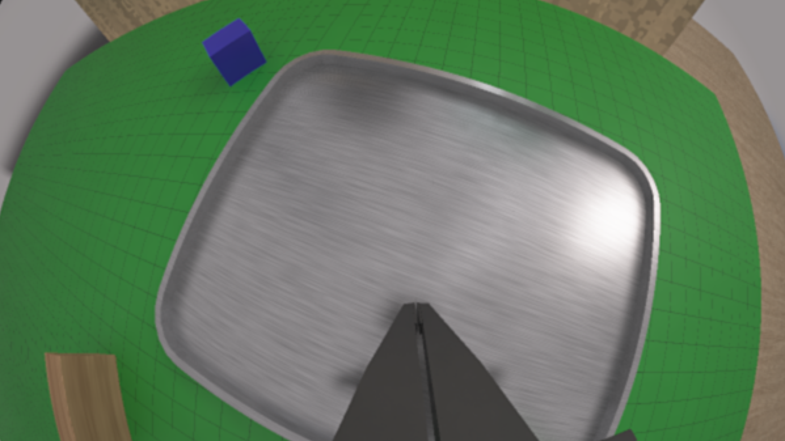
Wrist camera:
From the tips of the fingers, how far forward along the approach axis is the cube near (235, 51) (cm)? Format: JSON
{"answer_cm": 10.8}
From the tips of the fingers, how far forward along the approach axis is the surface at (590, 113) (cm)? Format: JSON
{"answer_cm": 8.7}
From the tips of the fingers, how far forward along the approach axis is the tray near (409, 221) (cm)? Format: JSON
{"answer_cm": 3.3}
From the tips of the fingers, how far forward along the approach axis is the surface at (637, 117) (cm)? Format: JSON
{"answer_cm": 9.0}
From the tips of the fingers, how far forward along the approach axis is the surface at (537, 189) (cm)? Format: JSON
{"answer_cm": 4.3}
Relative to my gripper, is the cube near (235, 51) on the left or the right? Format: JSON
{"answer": "left"}
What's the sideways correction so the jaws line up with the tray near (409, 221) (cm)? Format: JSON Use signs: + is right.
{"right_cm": -0.2}
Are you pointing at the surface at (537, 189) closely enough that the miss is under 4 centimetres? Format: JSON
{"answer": false}
